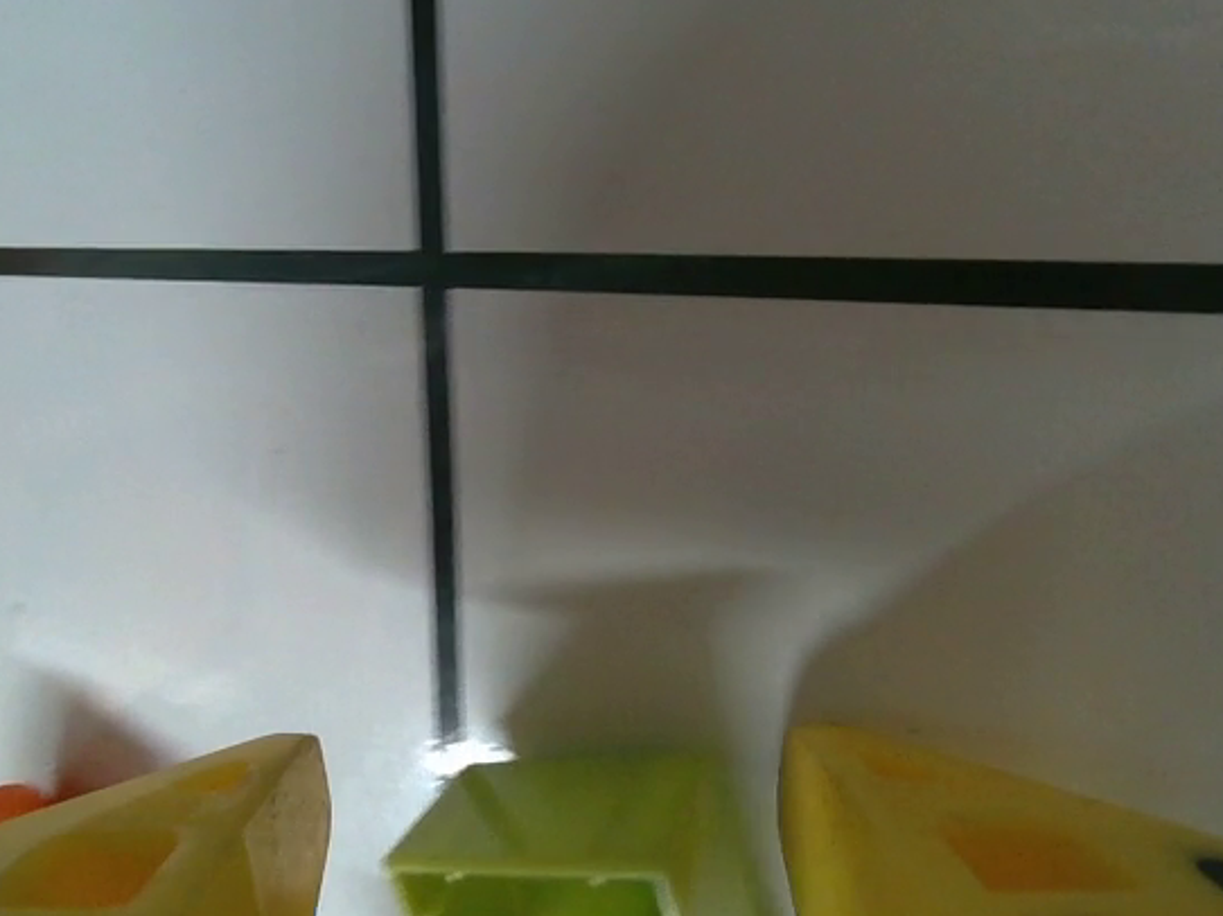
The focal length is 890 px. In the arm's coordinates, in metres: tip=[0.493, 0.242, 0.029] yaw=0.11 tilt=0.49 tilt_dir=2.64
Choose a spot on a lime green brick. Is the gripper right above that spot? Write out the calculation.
Lime green brick: at (565, 867)
Spot straight below the gripper: (549, 776)
Error right in the picture ≈ 0.008 m
Error up in the picture ≈ 0.002 m
Picture right, in the arm's axes = (cos(yaw), sin(yaw)) = (cos(0.11), sin(0.11)) = (0.994, 0.110)
Picture up, in the arm's axes = (-sin(yaw), cos(yaw)) = (-0.110, 0.994)
Move = error right * picture right + error up * picture up = 0.008 * (0.994, 0.110) + 0.002 * (-0.110, 0.994) = (0.008, 0.003) m
New position = tip + move = (0.493, 0.242) + (0.008, 0.003) = (0.501, 0.245) m
Length of the move = sqrt(0.008^2 + 0.003^2) = 0.009 m
Lined up (within 0.02 m)? 0.009 < 0.02, so yes
